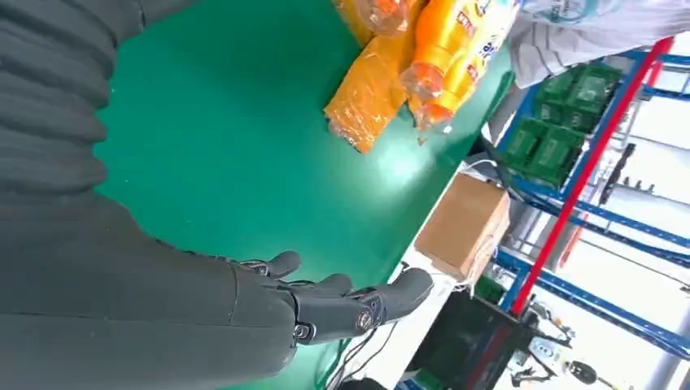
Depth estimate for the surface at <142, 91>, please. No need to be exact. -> Around 0.27 m.
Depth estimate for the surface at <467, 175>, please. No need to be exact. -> Around 0.82 m.
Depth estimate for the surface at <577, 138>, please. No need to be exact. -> Around 2.25 m.
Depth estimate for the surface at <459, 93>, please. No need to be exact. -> Around 0.54 m.
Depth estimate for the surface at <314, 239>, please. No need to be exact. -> Around 0.53 m.
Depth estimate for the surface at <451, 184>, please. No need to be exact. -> Around 0.83 m.
